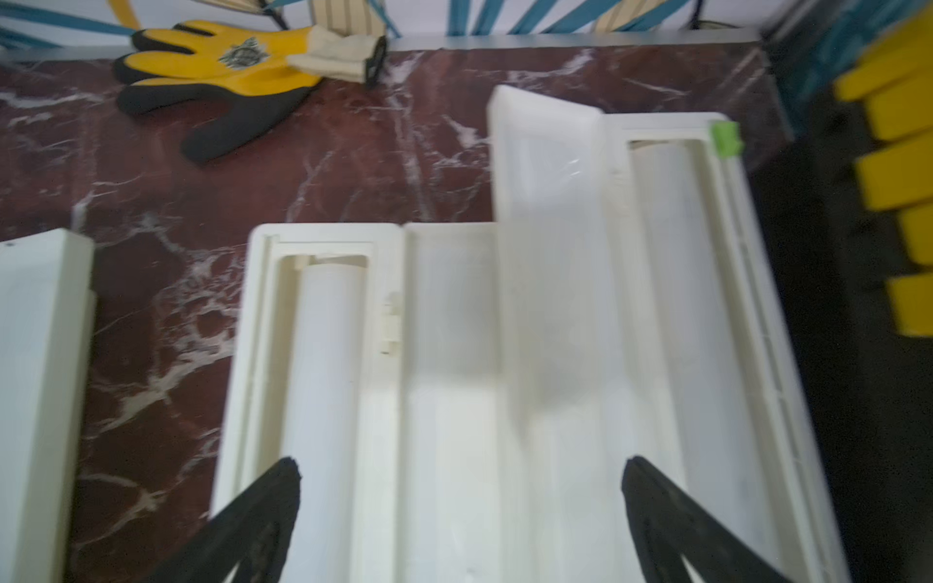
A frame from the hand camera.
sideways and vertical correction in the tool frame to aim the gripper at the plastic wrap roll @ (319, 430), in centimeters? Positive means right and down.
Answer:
-7.8, 5.8
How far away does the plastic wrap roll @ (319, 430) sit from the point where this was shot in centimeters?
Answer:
18.0
